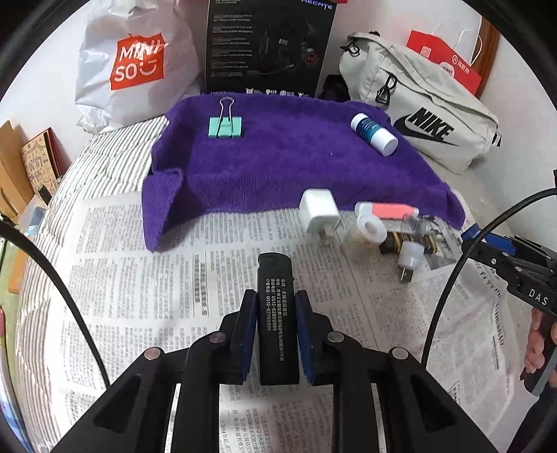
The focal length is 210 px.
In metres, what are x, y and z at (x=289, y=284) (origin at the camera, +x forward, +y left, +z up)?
(0.122, -0.008, -0.024)

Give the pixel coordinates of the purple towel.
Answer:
(279, 167)

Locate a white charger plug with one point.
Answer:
(319, 211)

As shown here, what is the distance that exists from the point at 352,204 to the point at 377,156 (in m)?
0.135

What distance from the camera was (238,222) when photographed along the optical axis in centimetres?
17.7

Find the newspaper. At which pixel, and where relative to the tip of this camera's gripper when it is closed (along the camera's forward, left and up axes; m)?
(139, 296), offset (0.000, 0.100, -0.005)

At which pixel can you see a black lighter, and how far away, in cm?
[276, 314], 11.0 cm

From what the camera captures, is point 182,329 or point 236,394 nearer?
point 236,394

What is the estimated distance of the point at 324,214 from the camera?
0.162 m

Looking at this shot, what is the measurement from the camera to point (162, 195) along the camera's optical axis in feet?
0.458

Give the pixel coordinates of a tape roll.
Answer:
(369, 232)

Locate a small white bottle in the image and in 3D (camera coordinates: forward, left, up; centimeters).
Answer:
(374, 134), at (25.8, -14.5, 15.6)

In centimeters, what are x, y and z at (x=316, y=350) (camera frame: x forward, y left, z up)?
(7.3, -1.6, -4.2)

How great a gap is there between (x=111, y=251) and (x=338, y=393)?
0.188 meters

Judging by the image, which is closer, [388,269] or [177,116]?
[388,269]

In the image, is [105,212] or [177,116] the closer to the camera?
[105,212]

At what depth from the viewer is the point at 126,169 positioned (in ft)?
0.671

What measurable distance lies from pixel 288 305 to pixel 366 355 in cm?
5.3

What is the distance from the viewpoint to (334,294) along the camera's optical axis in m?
0.152

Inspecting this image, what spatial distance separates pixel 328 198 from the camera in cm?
17.0

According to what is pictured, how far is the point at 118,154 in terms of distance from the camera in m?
0.219

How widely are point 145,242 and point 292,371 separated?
0.449 feet

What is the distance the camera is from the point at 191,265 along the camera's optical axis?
152 mm
